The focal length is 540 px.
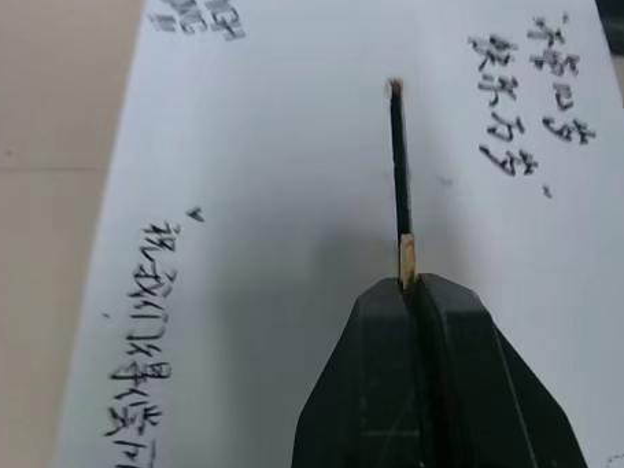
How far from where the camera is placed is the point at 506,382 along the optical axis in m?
0.06

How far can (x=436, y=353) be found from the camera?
69mm

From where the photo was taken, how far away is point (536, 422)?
0.06 metres

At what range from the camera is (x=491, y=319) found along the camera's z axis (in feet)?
0.24

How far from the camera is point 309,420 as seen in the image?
0.215ft

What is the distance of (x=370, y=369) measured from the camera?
6.6 centimetres

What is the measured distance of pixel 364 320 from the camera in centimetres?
7.4
